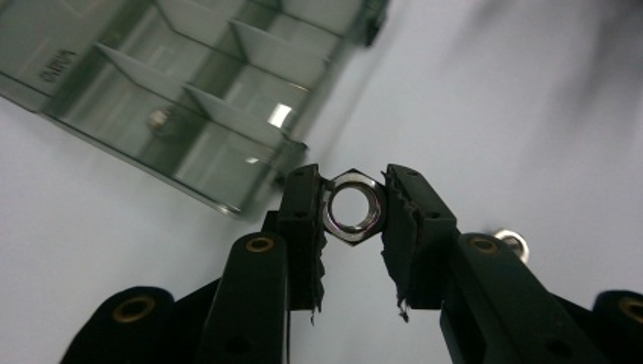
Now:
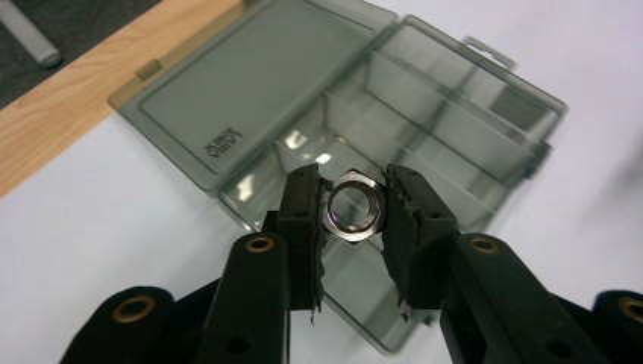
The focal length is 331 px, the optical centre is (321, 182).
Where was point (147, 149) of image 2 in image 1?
out of view
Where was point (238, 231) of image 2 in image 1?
[101, 153]
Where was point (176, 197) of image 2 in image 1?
[29, 137]
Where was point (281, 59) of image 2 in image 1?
out of view
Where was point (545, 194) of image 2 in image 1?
[405, 46]
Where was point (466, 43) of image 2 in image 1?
out of view
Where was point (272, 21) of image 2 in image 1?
out of view
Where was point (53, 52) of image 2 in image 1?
out of view
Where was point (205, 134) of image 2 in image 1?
[40, 63]
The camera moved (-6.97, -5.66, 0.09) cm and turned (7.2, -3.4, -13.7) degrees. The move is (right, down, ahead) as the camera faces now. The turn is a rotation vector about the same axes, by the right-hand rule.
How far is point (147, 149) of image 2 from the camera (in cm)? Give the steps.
Same point in image 1: out of view, so can't triangulate
Depth: about 24.9 cm
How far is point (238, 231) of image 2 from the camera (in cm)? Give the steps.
Same point in image 1: (101, 153)
Lens distortion: small
Without the rotation = (101, 153) rotated by (-7.2, 3.4, 13.7) degrees = (138, 148)
Shift in x = 138 - 238 = -100 px
Pixels from centre = 138 - 321 = -183 px
Depth = (focal length * move right - pixels from centre * move ahead) / shift = (331 * (-6.97) - (-183) * 0.09) / (-100) = (-2307.07 - (-16.47)) / (-100) = -2290.6 / (-100) = 22.9 cm
